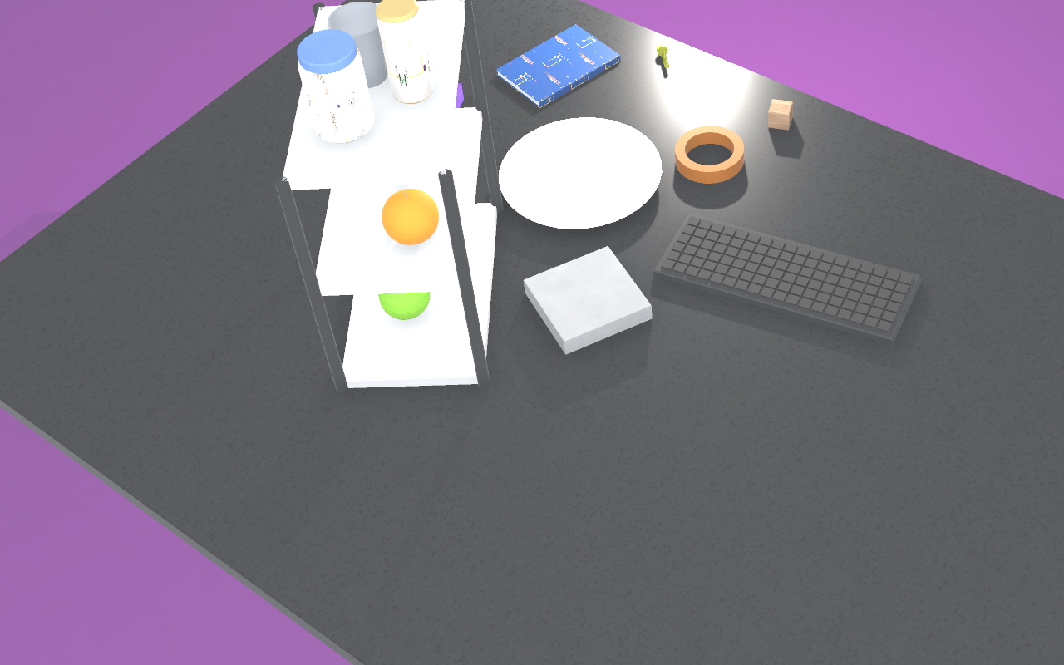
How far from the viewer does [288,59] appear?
2702mm

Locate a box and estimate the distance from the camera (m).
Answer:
(587, 299), 2.219 m

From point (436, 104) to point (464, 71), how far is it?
26.89 inches

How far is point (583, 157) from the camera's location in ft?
8.060

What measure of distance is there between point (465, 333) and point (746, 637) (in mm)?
614

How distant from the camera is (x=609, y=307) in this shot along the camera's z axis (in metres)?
2.206

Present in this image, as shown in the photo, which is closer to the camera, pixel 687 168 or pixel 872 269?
pixel 872 269

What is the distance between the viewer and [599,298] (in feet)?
7.277

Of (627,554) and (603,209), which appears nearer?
(627,554)

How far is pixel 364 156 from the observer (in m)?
1.914

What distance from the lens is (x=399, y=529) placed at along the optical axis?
2022 millimetres

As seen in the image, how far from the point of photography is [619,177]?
2418mm

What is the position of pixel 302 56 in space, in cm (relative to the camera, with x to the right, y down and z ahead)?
(-27.2, -32.7, 185.4)

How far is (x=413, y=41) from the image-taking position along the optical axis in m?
1.901

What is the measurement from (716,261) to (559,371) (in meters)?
0.290

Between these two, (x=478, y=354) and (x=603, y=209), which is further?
(x=603, y=209)

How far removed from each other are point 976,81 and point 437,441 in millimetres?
1860

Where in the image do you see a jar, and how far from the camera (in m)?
(335,86), 1.861 m

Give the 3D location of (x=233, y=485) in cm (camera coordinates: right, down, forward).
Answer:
(-40.1, 20.4, 209.7)
